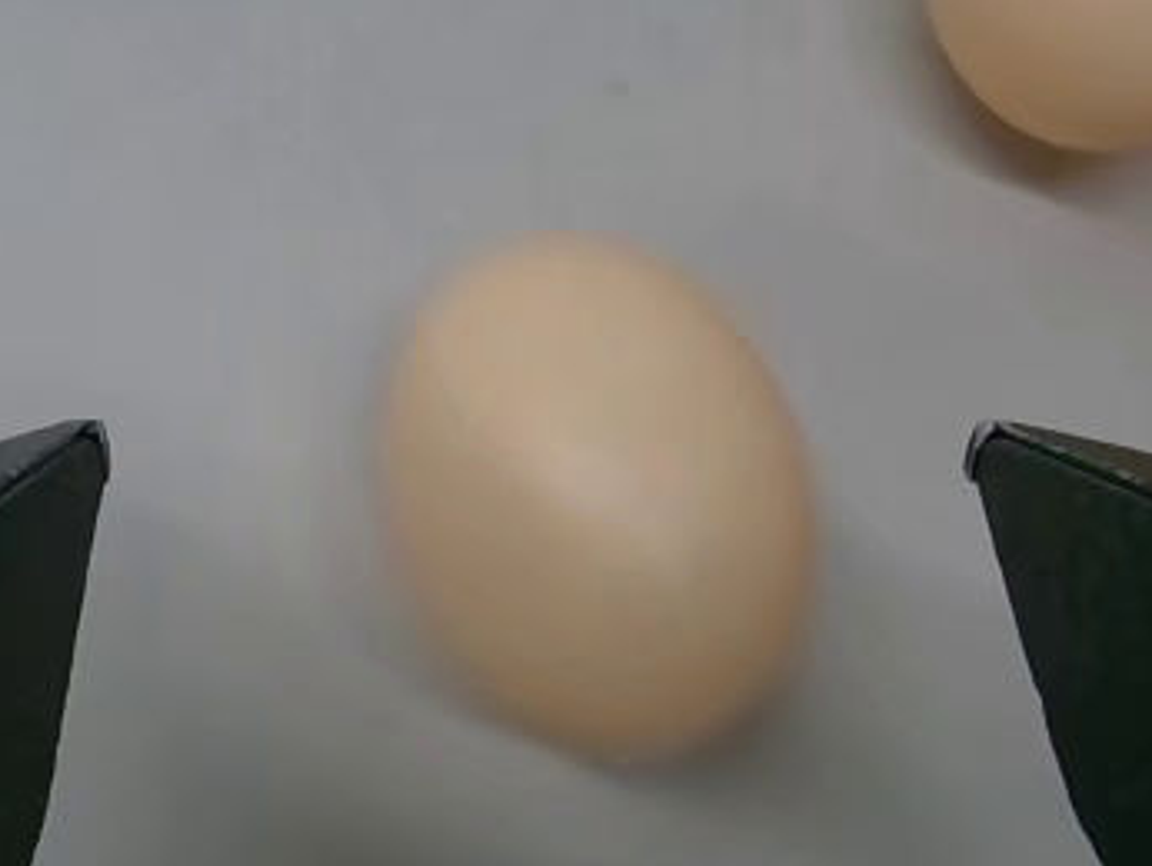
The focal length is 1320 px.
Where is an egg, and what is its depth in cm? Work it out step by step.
Pixel: (590, 447)
Opposite edges: (480, 262), (717, 735)
Size in the image = sqrt((717 - 480)^2 + (735 - 262)^2) = 529 px
Actual size ≈ 4.7 cm
Depth = focal length * actual size / size in the image = 1320 * 4.7 / 529 = 11.7 cm
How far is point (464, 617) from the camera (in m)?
0.115
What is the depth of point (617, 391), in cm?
11.1
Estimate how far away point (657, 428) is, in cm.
11.0
